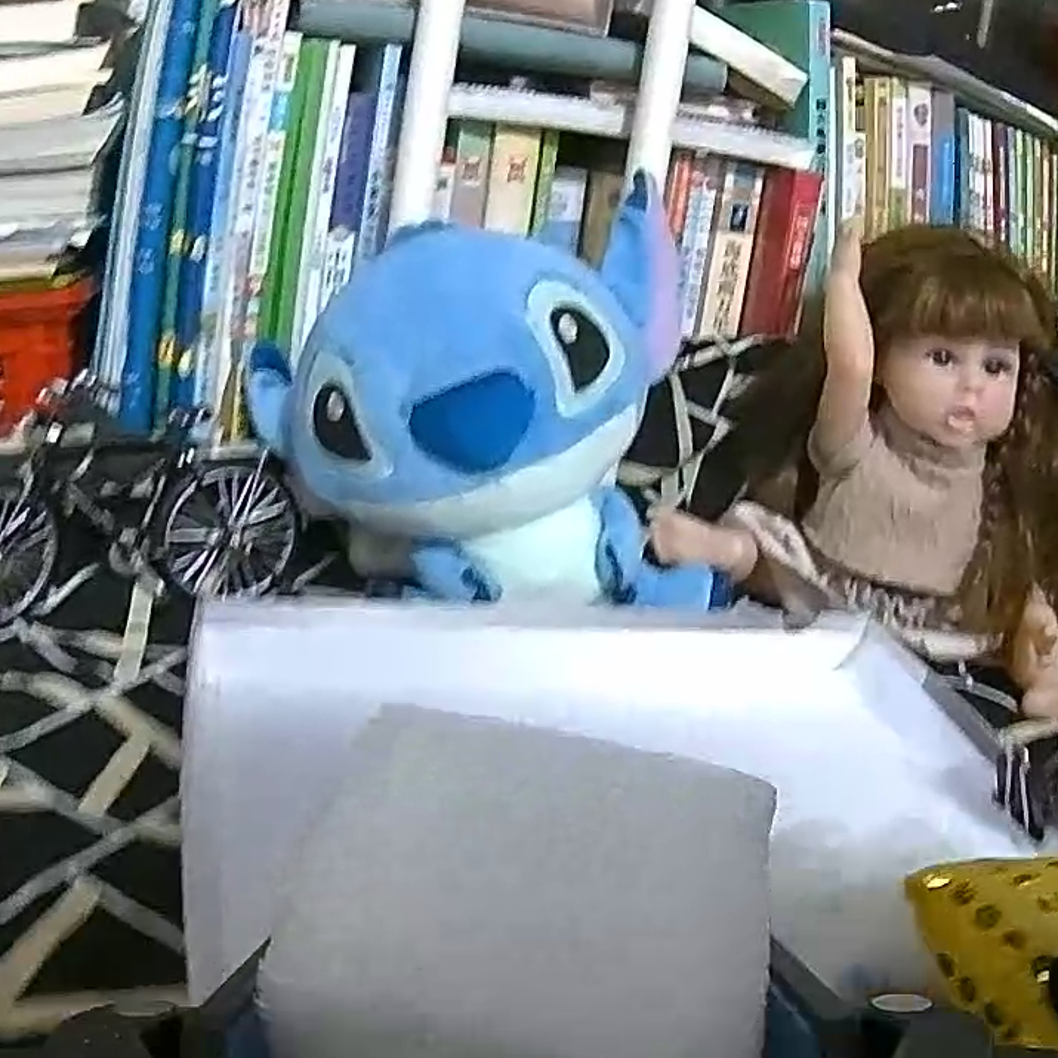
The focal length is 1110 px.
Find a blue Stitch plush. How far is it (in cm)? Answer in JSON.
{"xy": [463, 394], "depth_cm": 39.5}
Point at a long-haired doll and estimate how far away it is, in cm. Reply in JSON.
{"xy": [916, 434], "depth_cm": 50.4}
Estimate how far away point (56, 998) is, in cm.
26.7
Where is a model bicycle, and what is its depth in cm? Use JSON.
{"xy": [209, 520], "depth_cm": 47.8}
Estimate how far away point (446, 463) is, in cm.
41.2
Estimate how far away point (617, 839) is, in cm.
13.9
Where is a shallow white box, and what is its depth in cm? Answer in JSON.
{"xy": [875, 761], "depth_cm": 44.0}
